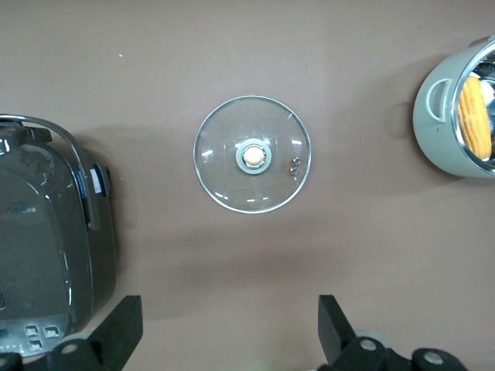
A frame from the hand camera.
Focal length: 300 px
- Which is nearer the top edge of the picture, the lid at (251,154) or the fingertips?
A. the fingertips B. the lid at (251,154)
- B. the lid at (251,154)
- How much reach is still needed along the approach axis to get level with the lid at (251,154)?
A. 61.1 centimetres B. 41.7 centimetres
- B. 41.7 centimetres
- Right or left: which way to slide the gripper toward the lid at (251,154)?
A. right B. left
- A. right
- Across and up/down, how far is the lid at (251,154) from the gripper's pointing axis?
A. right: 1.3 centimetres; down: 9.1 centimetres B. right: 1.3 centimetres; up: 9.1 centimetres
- B. right: 1.3 centimetres; up: 9.1 centimetres
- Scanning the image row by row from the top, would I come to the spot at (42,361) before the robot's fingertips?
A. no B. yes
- A. no
